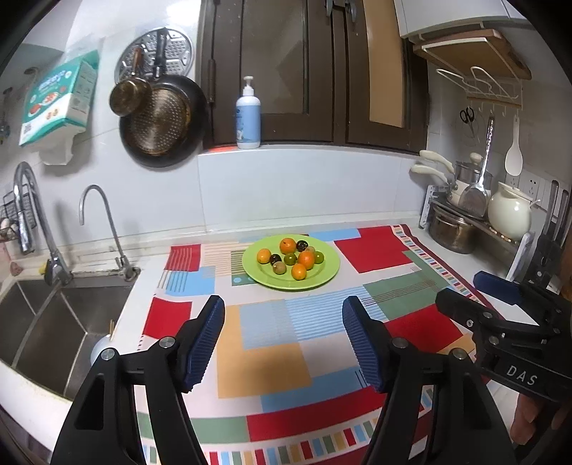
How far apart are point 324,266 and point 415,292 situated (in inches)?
8.43

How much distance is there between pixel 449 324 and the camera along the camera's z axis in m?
0.31

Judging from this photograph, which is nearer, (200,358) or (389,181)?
(200,358)

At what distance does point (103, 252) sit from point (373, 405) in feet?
2.41

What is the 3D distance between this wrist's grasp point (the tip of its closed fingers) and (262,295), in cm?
29.2

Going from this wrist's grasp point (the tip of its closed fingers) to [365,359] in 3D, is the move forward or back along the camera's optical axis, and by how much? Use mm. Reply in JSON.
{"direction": "back", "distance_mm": 52}

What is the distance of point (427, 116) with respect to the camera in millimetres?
572

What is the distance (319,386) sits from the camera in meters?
0.25

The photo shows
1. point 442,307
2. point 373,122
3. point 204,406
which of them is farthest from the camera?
point 373,122

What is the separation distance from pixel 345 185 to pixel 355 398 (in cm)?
51.8

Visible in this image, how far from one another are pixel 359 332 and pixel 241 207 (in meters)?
0.50

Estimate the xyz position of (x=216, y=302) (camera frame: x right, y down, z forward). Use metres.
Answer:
(-0.035, 0.031, 0.107)

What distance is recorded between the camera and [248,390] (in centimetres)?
24.1

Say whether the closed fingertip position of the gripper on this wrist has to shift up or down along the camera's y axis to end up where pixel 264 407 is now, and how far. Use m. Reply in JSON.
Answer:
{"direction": "down", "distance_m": 0.172}

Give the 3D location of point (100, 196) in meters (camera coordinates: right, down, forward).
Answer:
(-0.499, -0.127, 0.435)

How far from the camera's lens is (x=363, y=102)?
53.2 centimetres

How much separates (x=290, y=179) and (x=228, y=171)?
0.516 ft

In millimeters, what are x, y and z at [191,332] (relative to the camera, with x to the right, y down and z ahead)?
(-39, 38, 81)

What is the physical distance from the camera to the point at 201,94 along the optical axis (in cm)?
37.8

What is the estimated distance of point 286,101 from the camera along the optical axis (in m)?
0.52

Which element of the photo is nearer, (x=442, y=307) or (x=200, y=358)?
(x=200, y=358)

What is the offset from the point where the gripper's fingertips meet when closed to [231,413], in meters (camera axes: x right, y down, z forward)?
(-0.064, 0.178, 0.077)

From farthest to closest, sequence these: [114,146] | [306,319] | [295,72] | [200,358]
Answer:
[295,72]
[114,146]
[306,319]
[200,358]

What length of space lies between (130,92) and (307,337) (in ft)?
1.84

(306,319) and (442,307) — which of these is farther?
(306,319)

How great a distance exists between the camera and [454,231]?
526 mm

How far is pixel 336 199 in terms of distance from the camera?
23.57 inches
